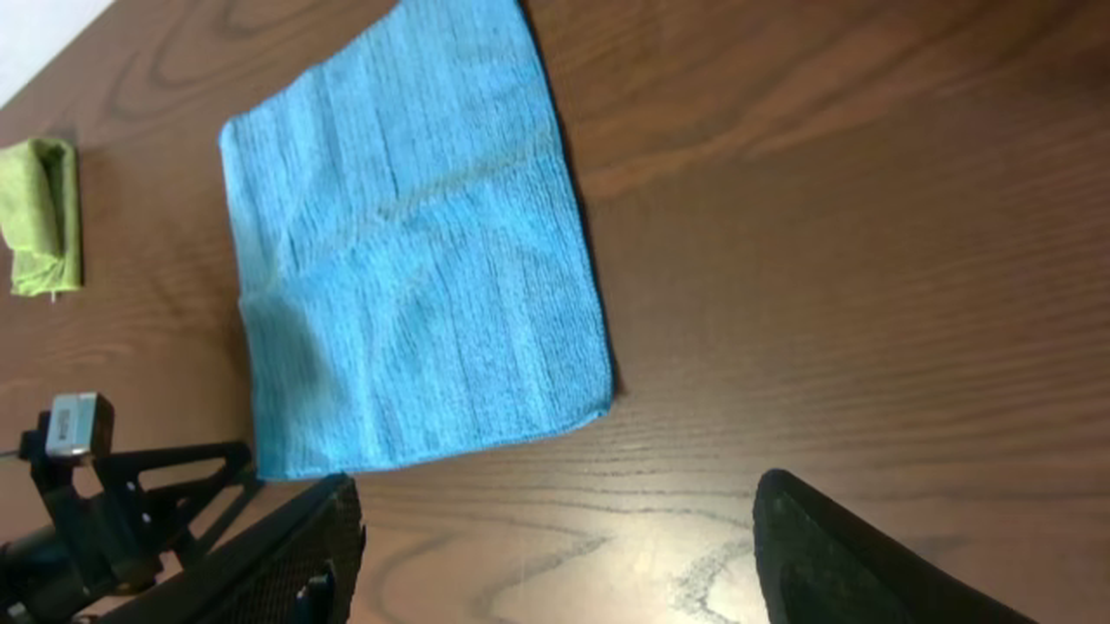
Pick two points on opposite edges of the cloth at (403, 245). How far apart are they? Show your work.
Actual span ≈ 29.1 cm
Opposite edges: (365, 34), (442, 457)
Span in the image = √((442 − 365)² + (457 − 34)²) = 430 px
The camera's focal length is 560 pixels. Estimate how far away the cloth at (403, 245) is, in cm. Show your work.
Distance from the camera = focal length × actual span ÷ span in the image = 560 × 29.1 ÷ 430 = 37.9 cm
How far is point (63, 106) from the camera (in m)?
0.613
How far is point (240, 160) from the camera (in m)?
0.454
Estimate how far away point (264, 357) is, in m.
0.447
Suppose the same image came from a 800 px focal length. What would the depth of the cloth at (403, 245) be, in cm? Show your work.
Distance from the camera = focal length × actual span ÷ span in the image = 800 × 29.1 ÷ 430 = 54.1 cm
